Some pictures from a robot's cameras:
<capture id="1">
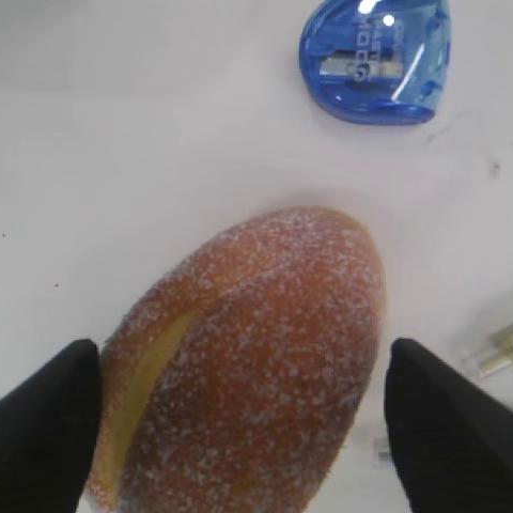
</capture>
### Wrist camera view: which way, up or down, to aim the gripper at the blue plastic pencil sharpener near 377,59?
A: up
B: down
A: up

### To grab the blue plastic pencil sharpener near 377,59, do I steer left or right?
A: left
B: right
B: right

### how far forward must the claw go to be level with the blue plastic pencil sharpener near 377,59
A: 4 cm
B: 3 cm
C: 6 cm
A: 4 cm

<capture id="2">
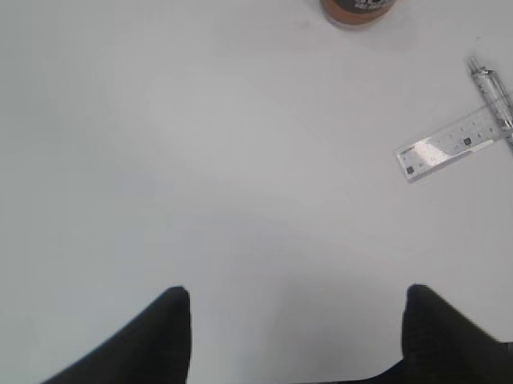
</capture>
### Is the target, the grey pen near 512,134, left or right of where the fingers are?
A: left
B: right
B: right

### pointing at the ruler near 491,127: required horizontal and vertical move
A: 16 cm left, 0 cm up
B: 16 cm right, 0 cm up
B: 16 cm right, 0 cm up

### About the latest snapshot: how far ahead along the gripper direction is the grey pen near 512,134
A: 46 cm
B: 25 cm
B: 25 cm

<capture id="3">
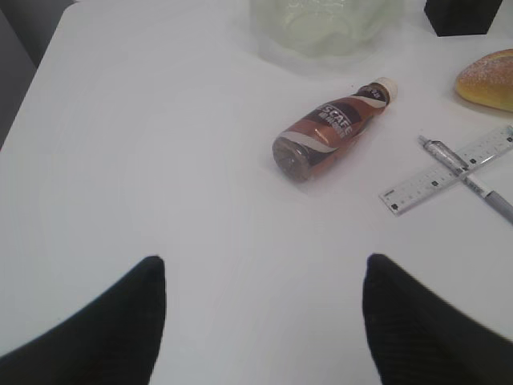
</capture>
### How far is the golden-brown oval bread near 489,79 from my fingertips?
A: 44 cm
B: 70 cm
A: 44 cm

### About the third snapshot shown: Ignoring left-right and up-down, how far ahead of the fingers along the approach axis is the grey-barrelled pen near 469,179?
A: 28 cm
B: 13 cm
A: 28 cm

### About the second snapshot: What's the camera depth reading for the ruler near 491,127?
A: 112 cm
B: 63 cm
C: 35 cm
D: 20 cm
C: 35 cm

